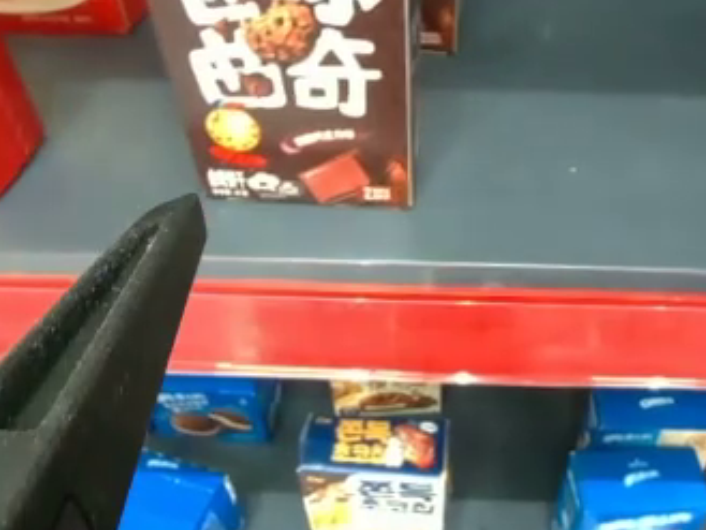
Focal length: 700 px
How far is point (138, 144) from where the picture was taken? 35.0 centimeters
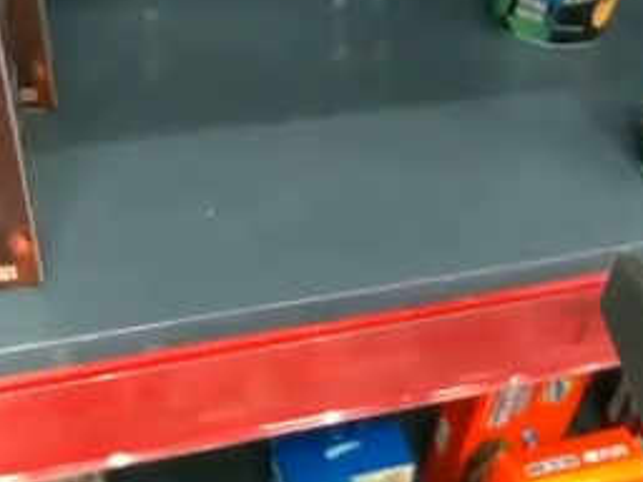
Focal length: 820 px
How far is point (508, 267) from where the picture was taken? 34.0 centimeters
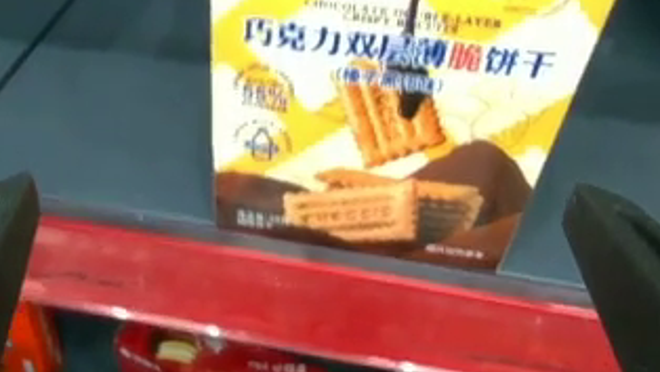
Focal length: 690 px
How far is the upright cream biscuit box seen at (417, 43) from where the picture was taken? 20.6 centimeters
